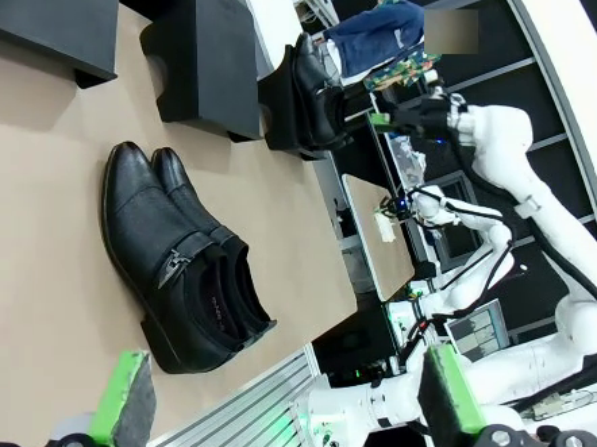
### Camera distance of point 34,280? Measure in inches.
15.4

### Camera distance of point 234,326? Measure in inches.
20.8

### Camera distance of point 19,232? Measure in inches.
15.4

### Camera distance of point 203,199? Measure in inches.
28.7

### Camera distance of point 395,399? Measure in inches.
40.4

